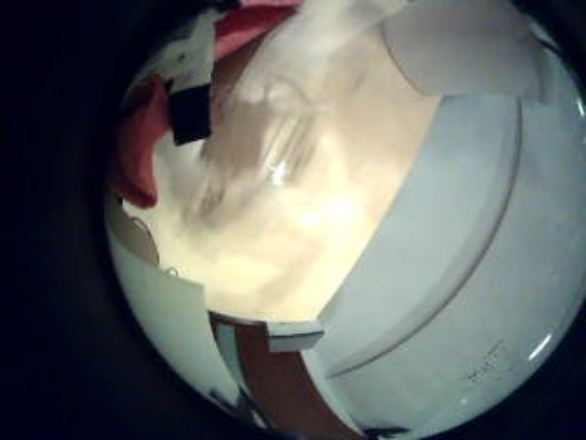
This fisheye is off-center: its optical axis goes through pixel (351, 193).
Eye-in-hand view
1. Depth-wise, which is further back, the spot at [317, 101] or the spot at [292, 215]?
The spot at [292, 215].
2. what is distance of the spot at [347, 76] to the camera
13.2 centimetres.
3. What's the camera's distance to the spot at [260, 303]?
17.9 centimetres.
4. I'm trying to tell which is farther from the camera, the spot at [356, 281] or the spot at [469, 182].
The spot at [356, 281].
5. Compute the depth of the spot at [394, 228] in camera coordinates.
70.9 centimetres.
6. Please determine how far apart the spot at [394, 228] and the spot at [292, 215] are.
64.7 centimetres.
